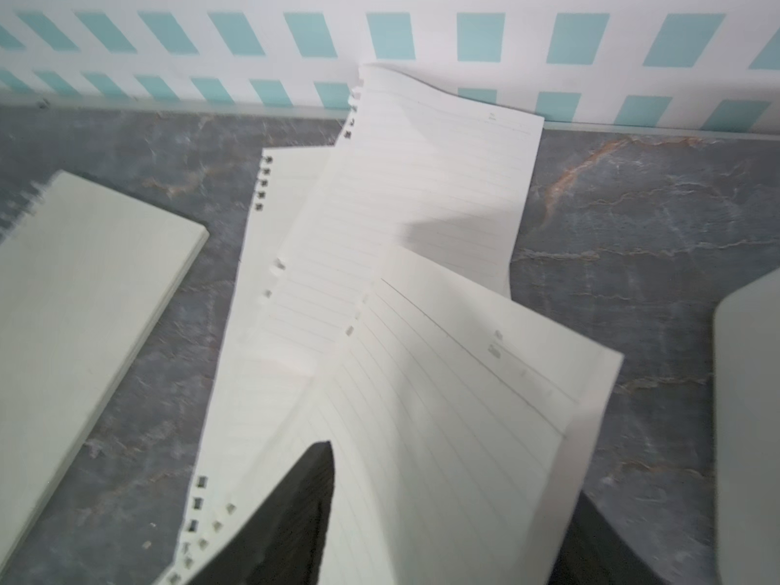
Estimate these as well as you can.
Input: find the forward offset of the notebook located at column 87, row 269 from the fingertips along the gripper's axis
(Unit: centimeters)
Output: Approximately 15.3 cm.
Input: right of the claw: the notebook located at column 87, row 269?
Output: No.
